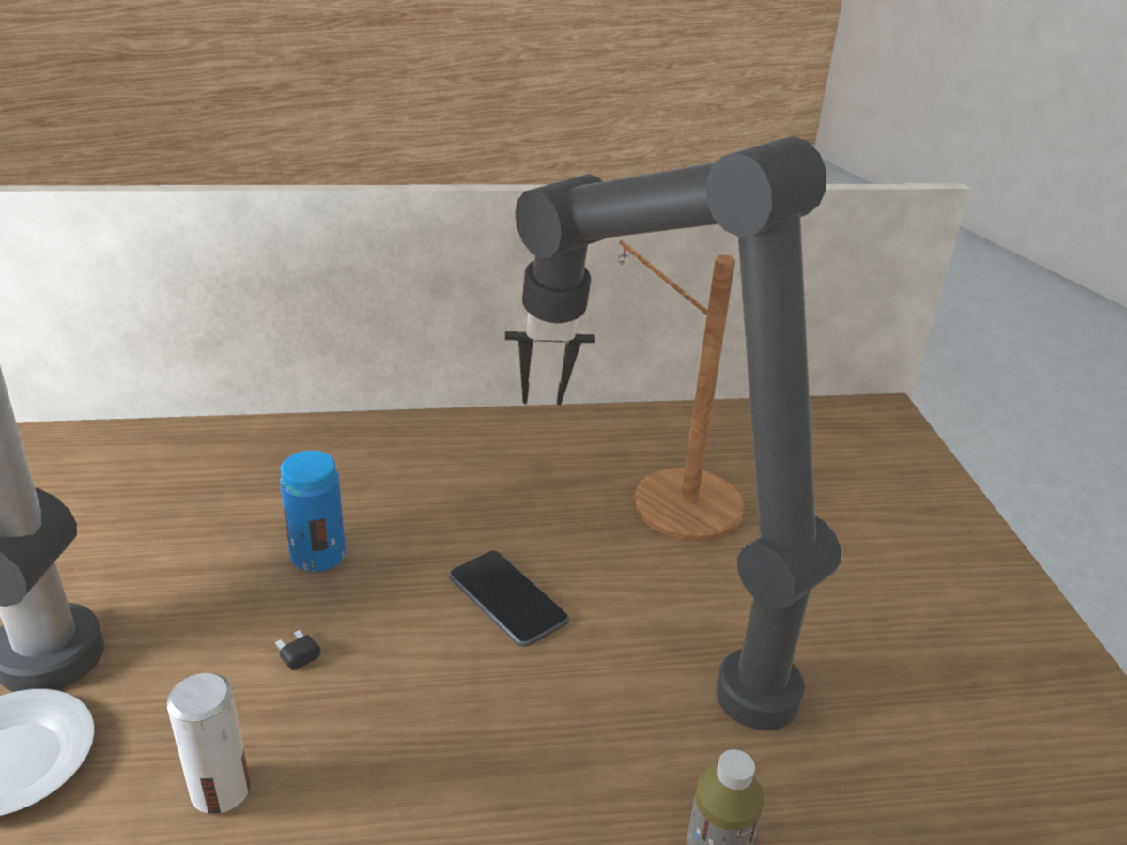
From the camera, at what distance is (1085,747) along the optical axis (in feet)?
3.341

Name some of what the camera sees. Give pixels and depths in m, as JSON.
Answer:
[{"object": "plug", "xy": [299, 651], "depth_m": 1.048}, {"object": "can", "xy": [209, 742], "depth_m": 0.851}]

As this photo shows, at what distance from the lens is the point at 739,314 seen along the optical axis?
146.4 centimetres

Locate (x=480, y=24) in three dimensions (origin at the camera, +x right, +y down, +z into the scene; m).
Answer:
(-0.320, -1.533, 3.855)

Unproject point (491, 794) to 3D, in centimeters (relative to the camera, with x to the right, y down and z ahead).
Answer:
(-6.7, 34.9, 93.9)

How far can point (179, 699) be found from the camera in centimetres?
84.7

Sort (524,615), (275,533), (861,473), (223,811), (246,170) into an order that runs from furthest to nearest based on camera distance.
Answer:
(246,170)
(861,473)
(275,533)
(524,615)
(223,811)

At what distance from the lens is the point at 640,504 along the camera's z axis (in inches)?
50.90

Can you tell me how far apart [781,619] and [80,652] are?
2.305 ft

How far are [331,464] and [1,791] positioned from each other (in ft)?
1.442

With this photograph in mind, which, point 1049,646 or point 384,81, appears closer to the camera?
point 1049,646

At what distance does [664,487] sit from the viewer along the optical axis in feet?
4.348

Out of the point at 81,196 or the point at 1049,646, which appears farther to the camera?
the point at 81,196

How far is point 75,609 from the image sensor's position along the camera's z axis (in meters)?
1.062

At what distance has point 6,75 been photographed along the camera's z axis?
3208 millimetres

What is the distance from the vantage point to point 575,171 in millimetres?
4397

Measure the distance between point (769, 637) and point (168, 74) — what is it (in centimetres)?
323.1

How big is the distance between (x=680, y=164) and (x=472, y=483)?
3.612m
